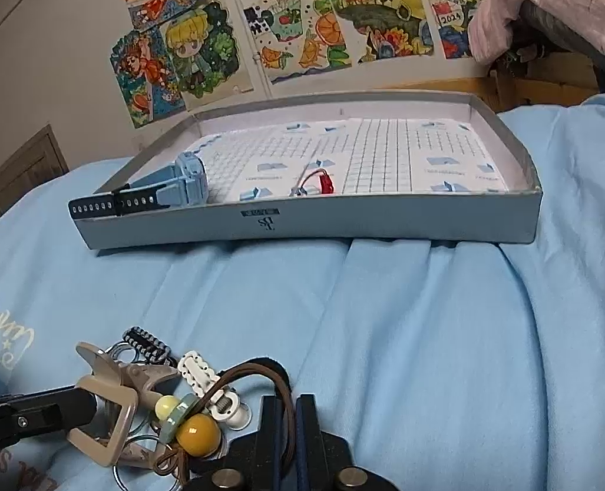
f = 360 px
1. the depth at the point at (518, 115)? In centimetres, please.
31.3
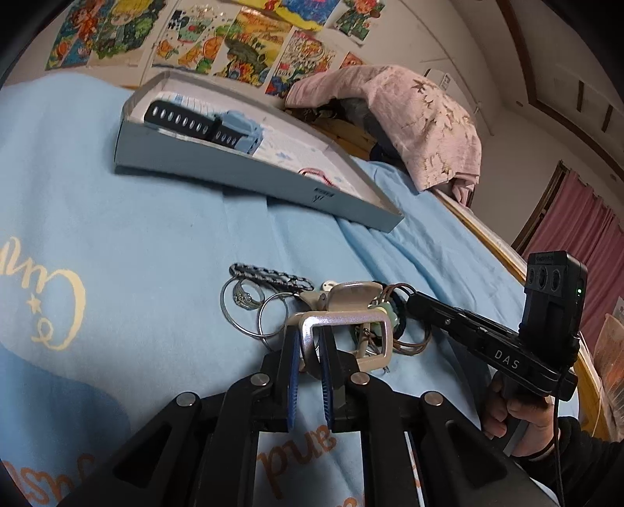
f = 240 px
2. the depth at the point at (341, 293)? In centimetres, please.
13.1
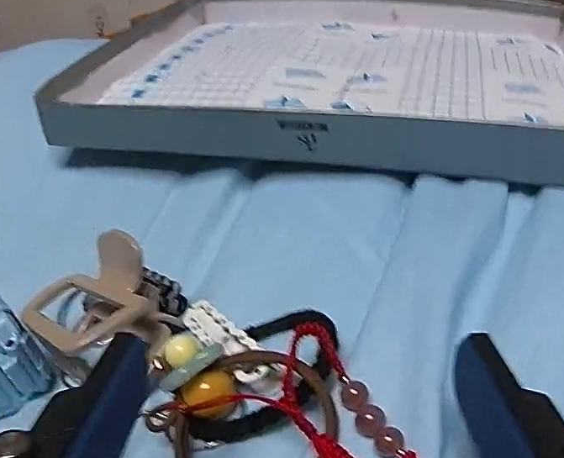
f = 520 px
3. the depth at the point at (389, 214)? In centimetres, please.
23.0
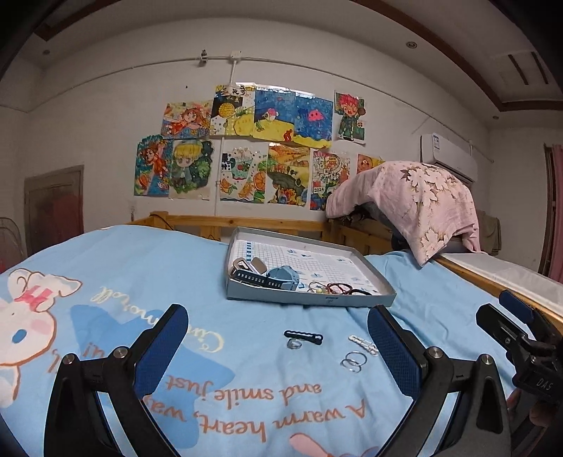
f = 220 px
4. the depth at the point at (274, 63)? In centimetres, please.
103.4
